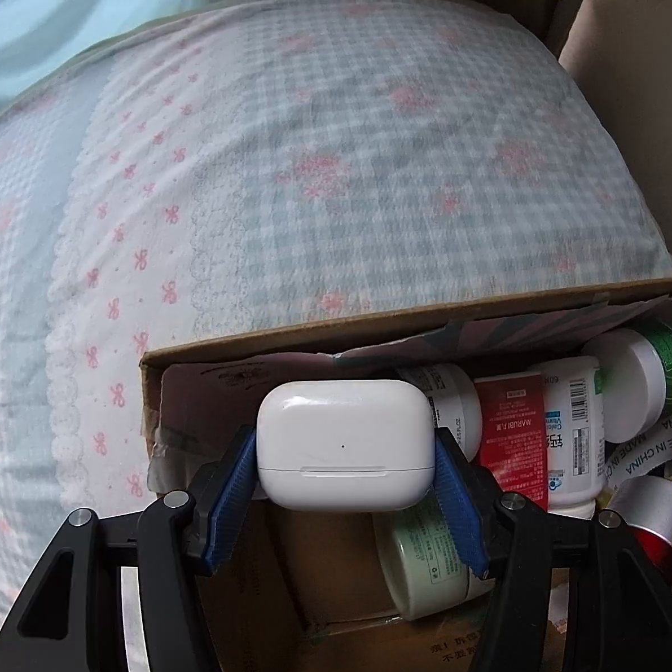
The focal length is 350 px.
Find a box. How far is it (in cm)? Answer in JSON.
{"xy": [316, 650], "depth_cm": 14.6}
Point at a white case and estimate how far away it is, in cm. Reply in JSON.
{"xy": [338, 444], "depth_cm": 10.4}
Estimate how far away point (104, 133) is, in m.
0.239
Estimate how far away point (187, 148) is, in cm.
23.2
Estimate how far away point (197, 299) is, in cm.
20.5
